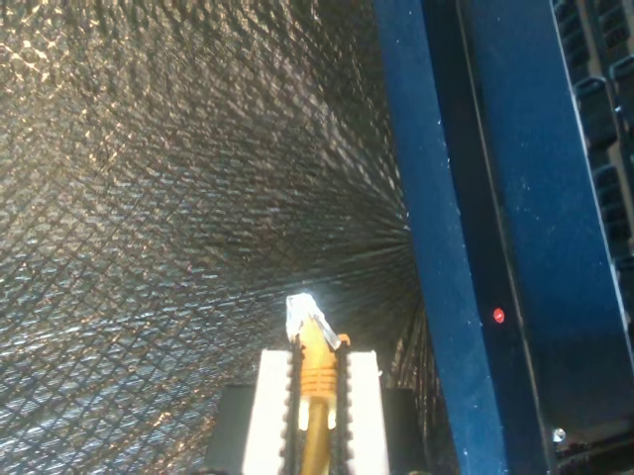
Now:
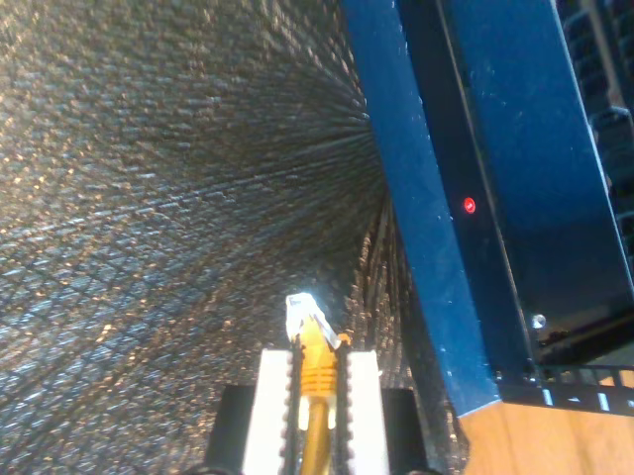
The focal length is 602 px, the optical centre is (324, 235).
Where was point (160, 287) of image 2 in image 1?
[212, 379]
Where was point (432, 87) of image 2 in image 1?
[470, 202]
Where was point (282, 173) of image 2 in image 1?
[327, 279]
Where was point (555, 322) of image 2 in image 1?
[574, 435]
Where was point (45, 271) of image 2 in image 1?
[116, 359]
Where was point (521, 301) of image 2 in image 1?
[543, 413]
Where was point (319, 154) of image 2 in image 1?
[362, 263]
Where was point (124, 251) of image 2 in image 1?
[184, 344]
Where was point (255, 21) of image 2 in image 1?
[315, 143]
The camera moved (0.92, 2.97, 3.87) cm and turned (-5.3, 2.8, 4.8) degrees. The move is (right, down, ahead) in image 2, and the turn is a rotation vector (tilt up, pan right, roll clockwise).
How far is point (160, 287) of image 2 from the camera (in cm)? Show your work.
Match in image 1: (212, 379)
Lens distortion: small
With the camera's turn undone = (212, 379) rotated by (5.3, -2.8, -4.8) degrees = (194, 332)
Shift in y = 332 - 287 = 45 px
Pixels from centre = 332 - 235 = 97 px
Depth = (focal length × move down - pixels from centre × move ahead) / shift = (602 × 2.97 - 97 × 3.87) / 45 = (1787.94 - 375.39) / 45 = 1412.55 / 45 = 31.4 cm
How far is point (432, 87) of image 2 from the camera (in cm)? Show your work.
Match in image 1: (470, 202)
Lens distortion: small
With the camera's turn undone = (470, 202) rotated by (5.3, -2.8, -4.8) degrees = (435, 135)
Shift in y = 135 - 87 = 48 px
Pixels from centre = 135 - 235 = -100 px
Depth = (focal length × move down - pixels from centre × move ahead) / shift = (602 × 2.97 - (-100) × 3.87) / 48 = (1787.94 - (-387)) / 48 = 2174.94 / 48 = 45.3 cm
